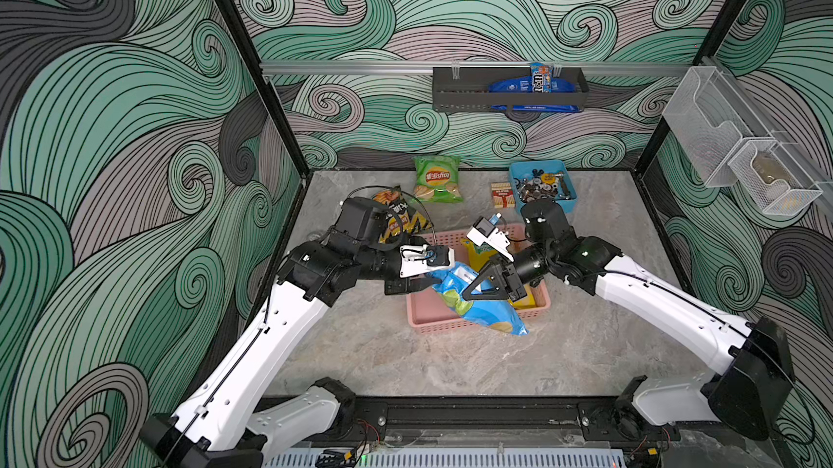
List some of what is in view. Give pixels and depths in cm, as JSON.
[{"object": "blue packet on shelf", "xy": [516, 84], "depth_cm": 94.9}, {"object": "small snack packet on shelf", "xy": [541, 73], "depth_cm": 92.4}, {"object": "red playing card box", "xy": [503, 197], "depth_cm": 113.5}]
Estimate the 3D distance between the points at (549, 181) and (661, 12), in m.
0.550
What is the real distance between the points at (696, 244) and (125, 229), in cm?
130.4
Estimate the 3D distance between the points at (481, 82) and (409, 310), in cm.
62.5
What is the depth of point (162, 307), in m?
0.676
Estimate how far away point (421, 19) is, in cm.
89.6
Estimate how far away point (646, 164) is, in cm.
122.5
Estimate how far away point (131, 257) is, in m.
0.611
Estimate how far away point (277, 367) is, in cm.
43.0
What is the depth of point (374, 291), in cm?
94.5
